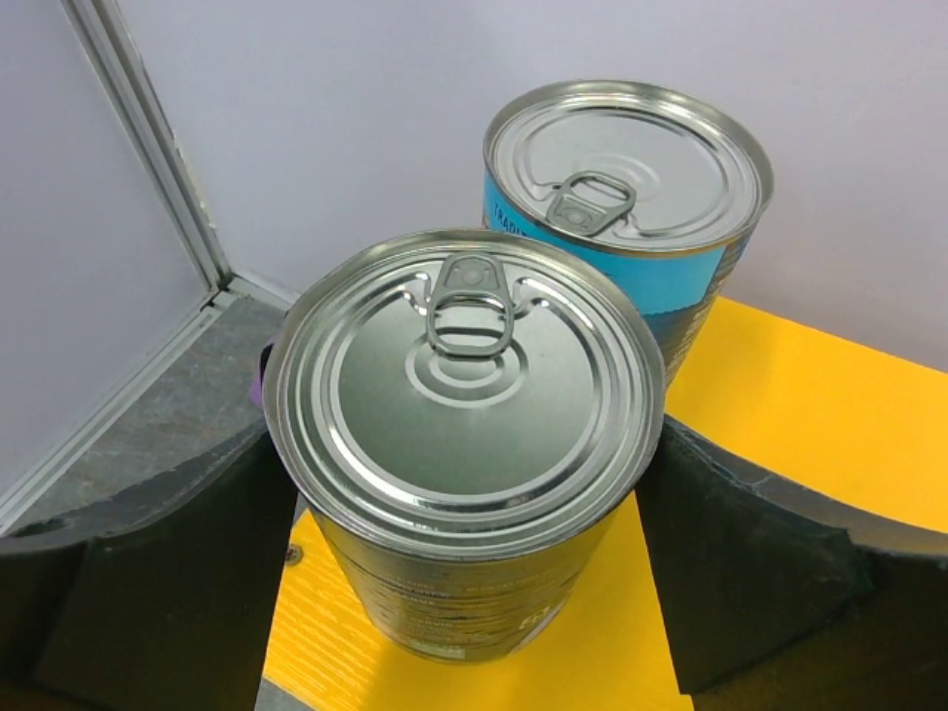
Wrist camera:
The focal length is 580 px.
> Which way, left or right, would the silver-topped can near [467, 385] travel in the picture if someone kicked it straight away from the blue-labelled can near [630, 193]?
left
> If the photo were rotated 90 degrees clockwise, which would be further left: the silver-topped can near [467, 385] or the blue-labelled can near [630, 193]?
the silver-topped can
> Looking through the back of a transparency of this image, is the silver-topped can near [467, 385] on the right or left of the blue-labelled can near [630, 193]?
right
